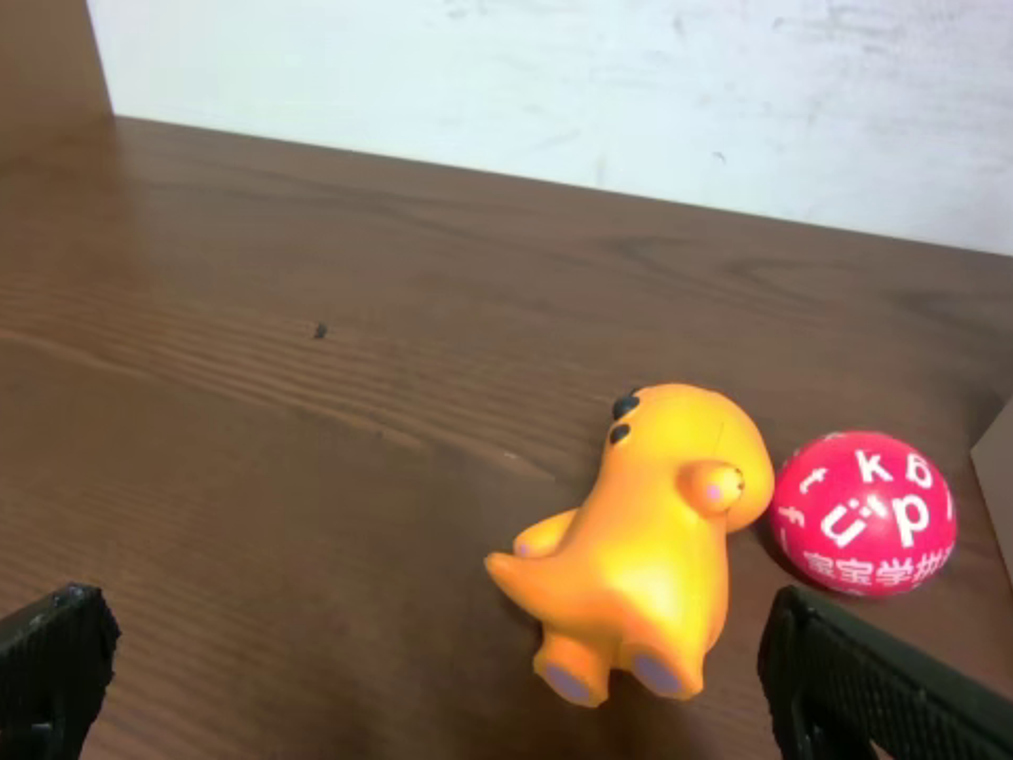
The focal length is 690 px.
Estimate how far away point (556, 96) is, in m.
0.56
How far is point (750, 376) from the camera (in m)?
0.39
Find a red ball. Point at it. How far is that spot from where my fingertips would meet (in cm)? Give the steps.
Where the fingertips would meet: pixel (419, 624), depth ≈ 9.5 cm
Red ball: pixel (864, 505), depth ≈ 24.5 cm
Ahead = object depth - fingertip depth = 24.5 - 9.5 = 15.0 cm
Right of the fingertips ≈ 15.9 cm
Down from the fingertips ≈ 1.1 cm
Straight-line distance = √(ahead² + right² + down²) = √(15.0² + 15.9² + 1.1²) = 21.9 cm
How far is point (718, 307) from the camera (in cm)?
44.9
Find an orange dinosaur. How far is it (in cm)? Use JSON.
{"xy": [615, 573], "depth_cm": 21.0}
